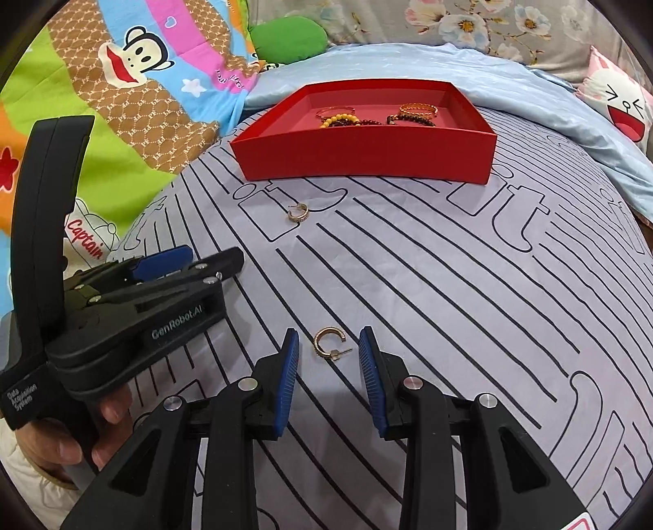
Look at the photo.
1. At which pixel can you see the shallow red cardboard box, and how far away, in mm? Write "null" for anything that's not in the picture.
column 367, row 161, 200 mm
